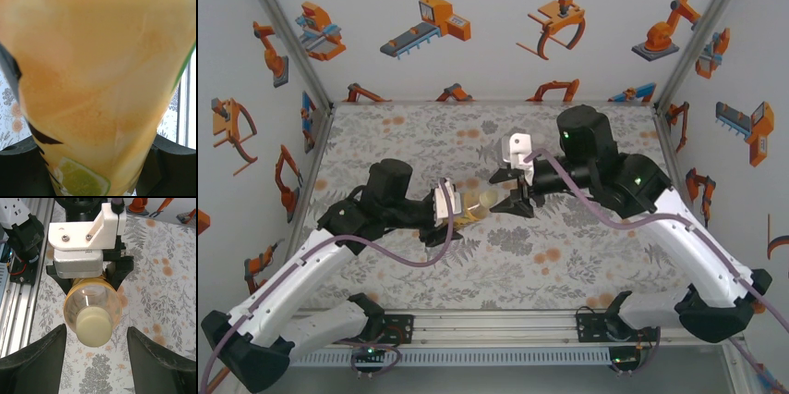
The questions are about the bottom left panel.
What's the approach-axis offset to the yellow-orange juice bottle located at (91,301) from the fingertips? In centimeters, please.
Looks like 3.3 centimeters.
